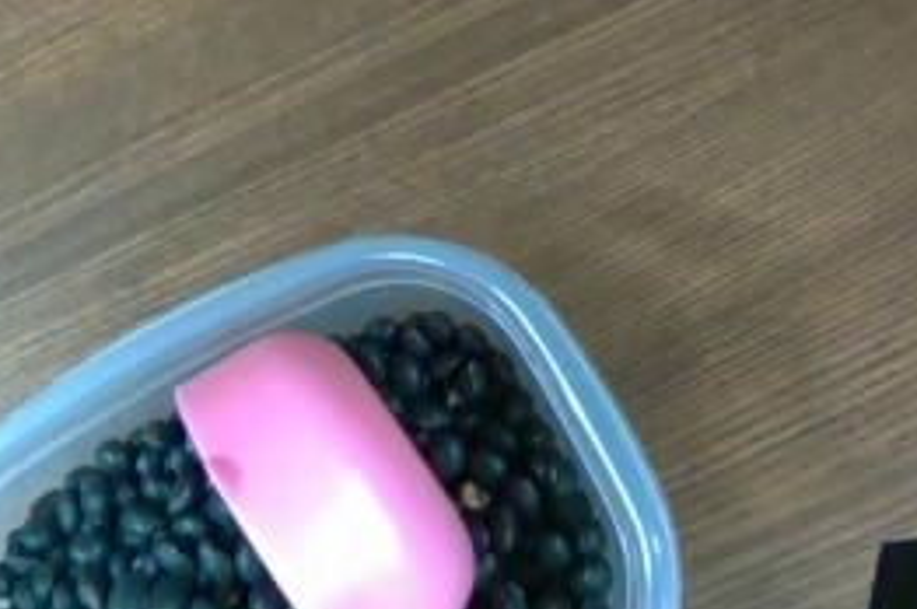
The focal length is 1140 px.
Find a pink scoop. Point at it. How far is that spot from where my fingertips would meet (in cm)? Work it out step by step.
Where the fingertips would meet: pixel (346, 589), depth ≈ 9.5 cm
Pink scoop: pixel (316, 470), depth ≈ 20.7 cm
Forward = object depth − fingertip depth = 20.7 − 9.5 = 11.2 cm
Right of the fingertips ≈ -0.6 cm
Down from the fingertips ≈ 2.0 cm
Distance = √(forward² + right² + down²) = √(11.2² + (-0.6)² + 2.0²) = 11.4 cm
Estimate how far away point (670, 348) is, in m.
0.30
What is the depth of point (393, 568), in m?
0.21
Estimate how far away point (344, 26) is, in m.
0.34
